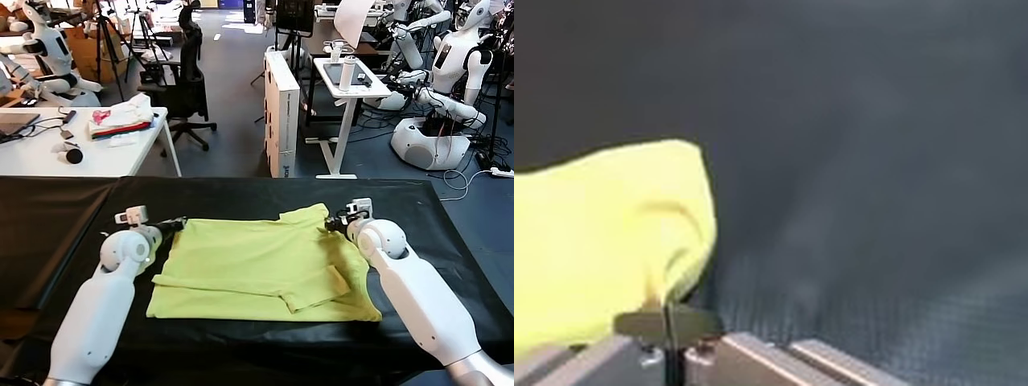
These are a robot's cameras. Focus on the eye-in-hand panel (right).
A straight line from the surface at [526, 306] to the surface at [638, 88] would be 100mm long.
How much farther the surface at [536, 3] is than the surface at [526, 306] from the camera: 92mm.
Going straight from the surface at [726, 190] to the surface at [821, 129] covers 45mm.
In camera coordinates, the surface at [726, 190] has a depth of 270mm.
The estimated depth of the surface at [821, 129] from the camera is 290mm.
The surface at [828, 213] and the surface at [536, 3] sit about 166mm from each other.
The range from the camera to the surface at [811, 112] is 296mm.
